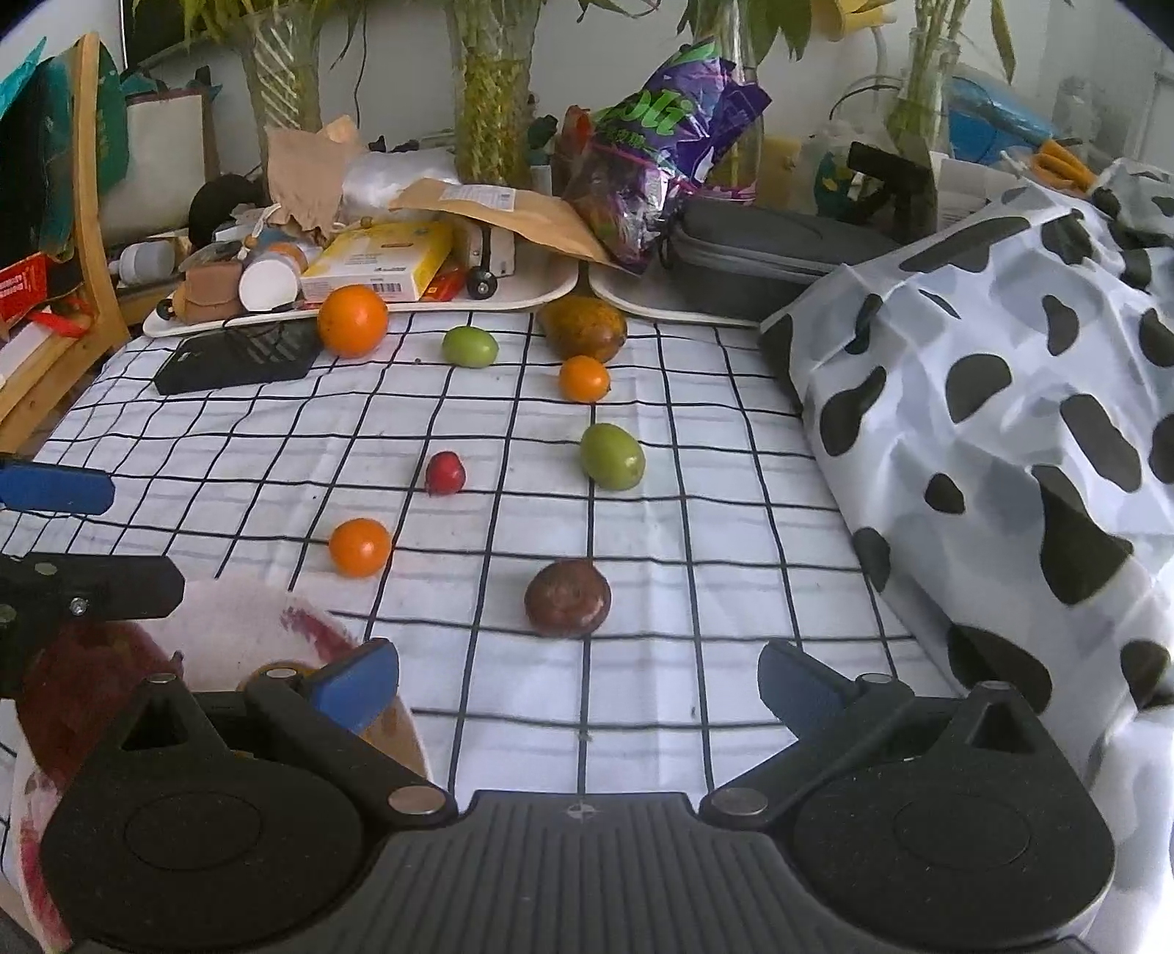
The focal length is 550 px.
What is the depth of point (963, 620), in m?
0.199
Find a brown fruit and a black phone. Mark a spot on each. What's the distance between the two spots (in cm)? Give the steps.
Brown fruit: at (569, 597), depth ≈ 21.5 cm
Black phone: at (283, 349), depth ≈ 35.2 cm
Difference across the image ≈ 26.5 cm
Depth difference = 35.2 − 21.5 = 13.7 cm
Straight-line distance = √(difference across the image² + depth difference²) = √(26.5² + 13.7²) = 29.8 cm
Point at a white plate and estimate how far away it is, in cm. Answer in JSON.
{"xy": [544, 276], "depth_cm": 43.6}
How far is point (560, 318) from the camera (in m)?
0.347
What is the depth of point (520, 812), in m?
0.056
